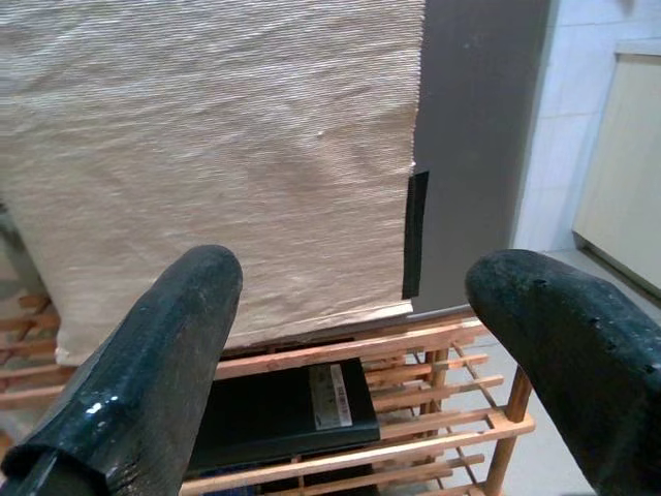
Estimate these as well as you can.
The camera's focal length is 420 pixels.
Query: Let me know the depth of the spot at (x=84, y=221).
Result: 31.0 centimeters or so.
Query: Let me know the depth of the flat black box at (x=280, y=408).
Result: 50.1 centimeters or so.
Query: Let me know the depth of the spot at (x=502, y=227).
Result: 36.9 centimeters or so.
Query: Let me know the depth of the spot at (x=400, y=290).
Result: 37.7 centimeters or so.
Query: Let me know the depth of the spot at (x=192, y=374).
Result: 7.3 centimeters or so.
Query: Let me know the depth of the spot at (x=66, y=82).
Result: 26.6 centimeters or so.
